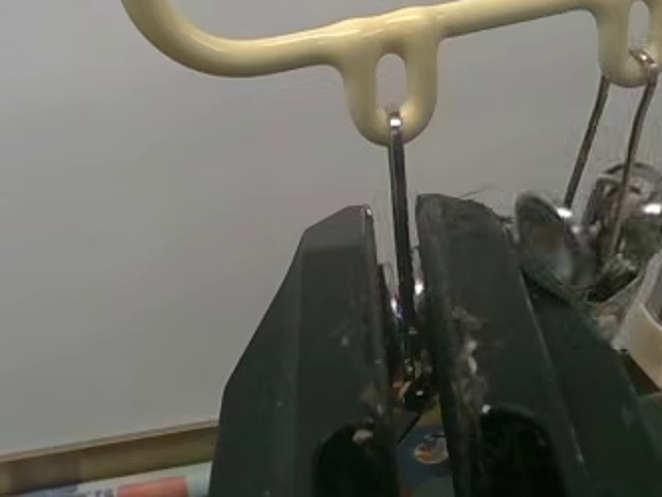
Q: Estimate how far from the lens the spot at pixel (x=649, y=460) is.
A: 6.4 centimeters.
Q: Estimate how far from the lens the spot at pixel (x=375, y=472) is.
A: 6.4 centimeters.
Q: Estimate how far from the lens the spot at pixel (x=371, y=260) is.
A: 8.5 centimeters.
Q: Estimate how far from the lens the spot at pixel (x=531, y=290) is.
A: 7.8 centimeters.
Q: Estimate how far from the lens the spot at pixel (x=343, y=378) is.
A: 6.9 centimeters.
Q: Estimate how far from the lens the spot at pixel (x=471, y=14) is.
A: 12.6 centimeters.
